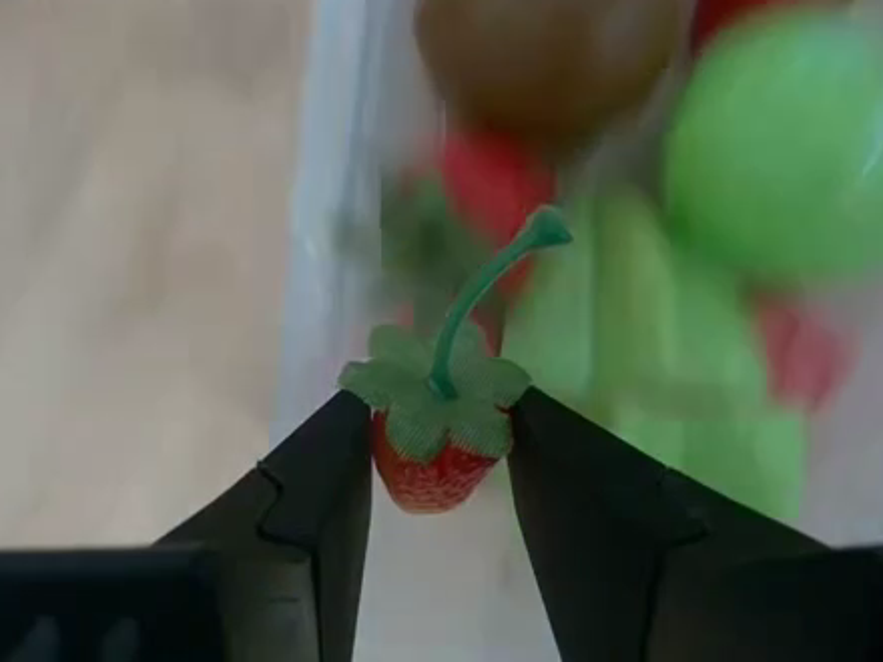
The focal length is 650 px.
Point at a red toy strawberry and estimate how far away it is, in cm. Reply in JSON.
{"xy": [436, 388], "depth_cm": 10.0}
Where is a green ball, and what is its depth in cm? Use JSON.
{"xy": [803, 163], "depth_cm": 10.7}
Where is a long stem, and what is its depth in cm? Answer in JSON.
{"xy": [544, 233], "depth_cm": 12.0}
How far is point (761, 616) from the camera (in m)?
0.047
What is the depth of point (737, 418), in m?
0.114
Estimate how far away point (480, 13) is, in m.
0.115
